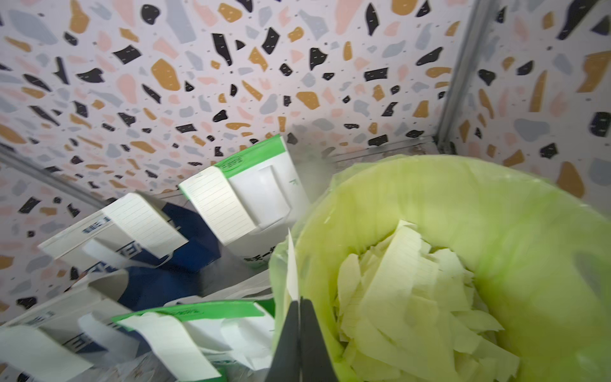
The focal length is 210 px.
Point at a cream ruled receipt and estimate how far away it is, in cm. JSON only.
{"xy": [207, 188], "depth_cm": 37.6}
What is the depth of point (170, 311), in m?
0.249
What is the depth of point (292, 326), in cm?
7.7
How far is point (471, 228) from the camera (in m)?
0.268
